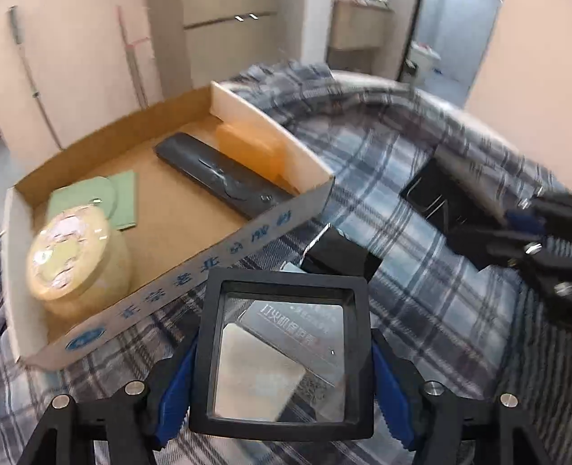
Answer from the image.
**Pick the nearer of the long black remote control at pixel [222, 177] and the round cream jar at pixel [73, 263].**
That would be the round cream jar.

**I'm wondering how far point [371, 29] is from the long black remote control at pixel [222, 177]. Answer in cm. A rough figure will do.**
227 cm or so.

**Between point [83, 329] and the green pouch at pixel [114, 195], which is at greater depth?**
The green pouch at pixel [114, 195], I'd say.

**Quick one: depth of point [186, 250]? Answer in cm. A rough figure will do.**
Roughly 19 cm from the viewpoint.

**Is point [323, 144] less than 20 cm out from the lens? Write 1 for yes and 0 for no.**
0

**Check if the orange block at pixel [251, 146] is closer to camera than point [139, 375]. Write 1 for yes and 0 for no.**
0

